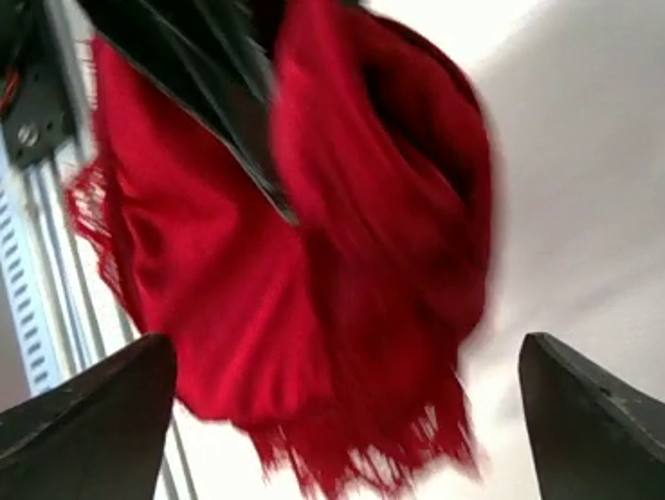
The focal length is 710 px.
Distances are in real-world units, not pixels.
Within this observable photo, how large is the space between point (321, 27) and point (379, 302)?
5.1 cm

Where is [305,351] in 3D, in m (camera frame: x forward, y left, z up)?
(0.173, 0.006, -0.025)

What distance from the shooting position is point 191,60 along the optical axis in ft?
0.57

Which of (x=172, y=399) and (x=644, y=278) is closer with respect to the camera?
(x=172, y=399)

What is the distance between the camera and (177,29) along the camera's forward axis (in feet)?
0.55

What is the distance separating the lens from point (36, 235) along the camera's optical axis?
0.51 meters

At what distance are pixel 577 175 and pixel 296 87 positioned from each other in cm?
20.1

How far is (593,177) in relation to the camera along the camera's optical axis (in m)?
0.29

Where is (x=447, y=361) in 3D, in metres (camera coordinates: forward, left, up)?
(0.147, -0.024, -0.023)

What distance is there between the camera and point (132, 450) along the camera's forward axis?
0.12 meters

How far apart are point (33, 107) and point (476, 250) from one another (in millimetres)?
453

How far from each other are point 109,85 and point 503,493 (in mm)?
233

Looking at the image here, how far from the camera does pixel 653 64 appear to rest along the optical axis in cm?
27.2

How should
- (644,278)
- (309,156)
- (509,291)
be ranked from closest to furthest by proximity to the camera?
(309,156) < (644,278) < (509,291)

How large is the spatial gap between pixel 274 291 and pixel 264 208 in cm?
2.2

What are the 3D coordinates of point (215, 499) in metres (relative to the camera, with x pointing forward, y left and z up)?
(0.411, 0.068, -0.144)

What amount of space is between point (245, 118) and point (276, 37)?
0.092ft

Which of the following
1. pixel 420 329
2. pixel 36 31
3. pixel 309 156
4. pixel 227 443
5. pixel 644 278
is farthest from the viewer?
pixel 36 31

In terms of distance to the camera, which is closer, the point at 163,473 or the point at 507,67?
the point at 507,67

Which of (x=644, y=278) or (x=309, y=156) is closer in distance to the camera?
(x=309, y=156)

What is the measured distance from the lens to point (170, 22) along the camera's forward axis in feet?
0.55

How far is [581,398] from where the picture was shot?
110 mm

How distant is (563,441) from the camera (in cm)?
12.0
